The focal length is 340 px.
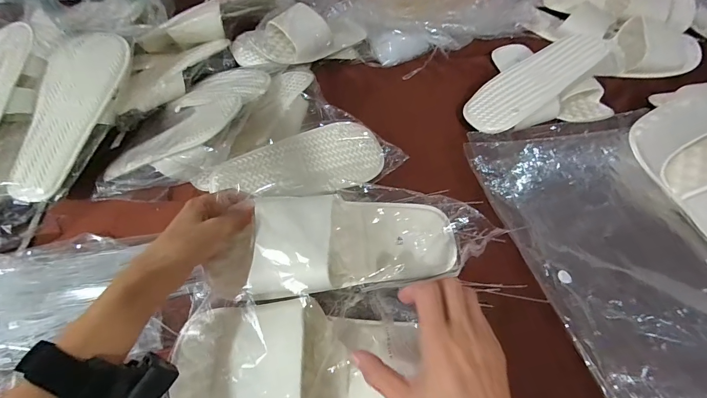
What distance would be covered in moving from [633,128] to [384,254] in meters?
0.43

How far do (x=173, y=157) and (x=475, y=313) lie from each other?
1.220 ft

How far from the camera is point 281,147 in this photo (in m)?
0.44

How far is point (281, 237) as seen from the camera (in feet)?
1.07

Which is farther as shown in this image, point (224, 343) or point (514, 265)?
point (514, 265)

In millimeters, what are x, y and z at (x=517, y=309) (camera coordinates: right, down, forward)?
(173, 116, 354)

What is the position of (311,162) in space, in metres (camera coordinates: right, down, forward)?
(-0.055, -0.048, 0.440)

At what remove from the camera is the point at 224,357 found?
1.000ft

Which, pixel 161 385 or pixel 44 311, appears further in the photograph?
pixel 44 311

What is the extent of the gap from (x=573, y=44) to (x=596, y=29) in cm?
19.0

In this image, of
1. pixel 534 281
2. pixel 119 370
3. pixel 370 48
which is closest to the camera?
pixel 119 370

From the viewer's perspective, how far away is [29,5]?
0.64m

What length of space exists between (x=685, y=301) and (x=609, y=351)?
93 mm

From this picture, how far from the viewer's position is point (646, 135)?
18.32 inches

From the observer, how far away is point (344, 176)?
0.43m

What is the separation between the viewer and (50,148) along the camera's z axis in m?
0.46

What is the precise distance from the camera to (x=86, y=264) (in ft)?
1.26

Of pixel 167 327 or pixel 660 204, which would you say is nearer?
pixel 167 327

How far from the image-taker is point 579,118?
0.51 m

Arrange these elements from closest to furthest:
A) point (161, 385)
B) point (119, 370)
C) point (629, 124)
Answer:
point (119, 370) < point (161, 385) < point (629, 124)

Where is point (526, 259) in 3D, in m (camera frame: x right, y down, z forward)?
(0.188, 0.066, 0.364)

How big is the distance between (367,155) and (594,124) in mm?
347

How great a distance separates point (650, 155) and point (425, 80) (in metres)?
0.35
